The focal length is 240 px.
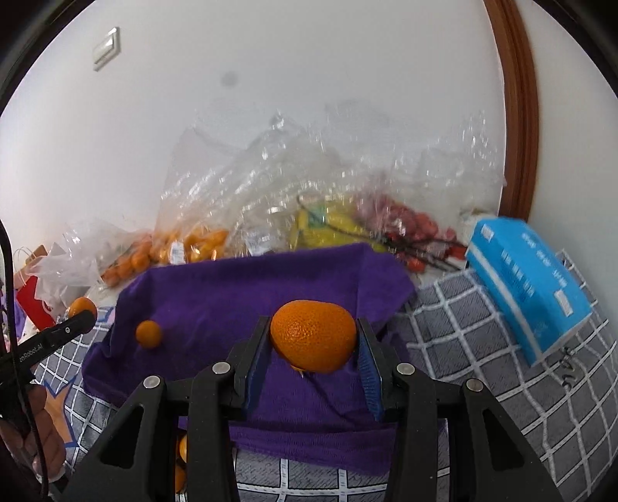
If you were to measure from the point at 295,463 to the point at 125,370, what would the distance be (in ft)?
0.741

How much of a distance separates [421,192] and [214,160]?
30.9 centimetres

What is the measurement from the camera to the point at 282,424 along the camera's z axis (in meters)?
0.153

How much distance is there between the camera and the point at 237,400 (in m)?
0.065

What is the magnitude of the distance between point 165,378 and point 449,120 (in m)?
0.555

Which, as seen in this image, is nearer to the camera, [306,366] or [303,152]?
[306,366]

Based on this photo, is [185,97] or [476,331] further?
[185,97]

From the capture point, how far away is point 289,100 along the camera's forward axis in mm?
313

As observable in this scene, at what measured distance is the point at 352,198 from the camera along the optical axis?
1.009ft

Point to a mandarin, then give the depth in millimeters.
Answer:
(314, 336), 99 millimeters

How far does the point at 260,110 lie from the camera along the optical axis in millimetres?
321

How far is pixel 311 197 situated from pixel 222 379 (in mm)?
267

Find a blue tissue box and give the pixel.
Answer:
(529, 286)

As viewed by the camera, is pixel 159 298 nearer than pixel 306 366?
No

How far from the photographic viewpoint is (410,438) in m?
0.046

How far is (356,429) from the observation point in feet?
0.453

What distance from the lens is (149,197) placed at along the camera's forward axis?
0.399m

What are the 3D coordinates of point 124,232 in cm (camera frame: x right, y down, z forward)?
(-35.5, -5.8, 34.2)

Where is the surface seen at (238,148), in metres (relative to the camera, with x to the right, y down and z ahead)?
(-0.117, -0.179, 0.329)
